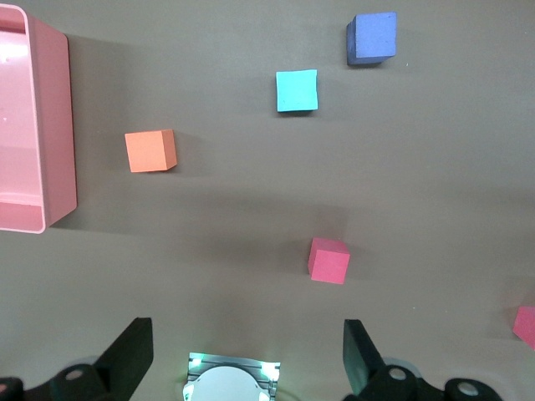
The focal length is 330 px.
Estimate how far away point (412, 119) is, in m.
0.556
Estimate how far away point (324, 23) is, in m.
0.518
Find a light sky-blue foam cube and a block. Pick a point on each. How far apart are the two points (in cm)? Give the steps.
Light sky-blue foam cube: at (296, 85), depth ≈ 48.8 cm
Block: at (151, 149), depth ≈ 51.2 cm
Difference in the image plane ≈ 24.5 cm
Depth difference = 51.2 − 48.8 = 2.4 cm
Straight-line distance = √(difference in the image plane² + depth difference²) = √(24.5² + 2.4²) = 24.6 cm
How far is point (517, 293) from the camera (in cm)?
64.2
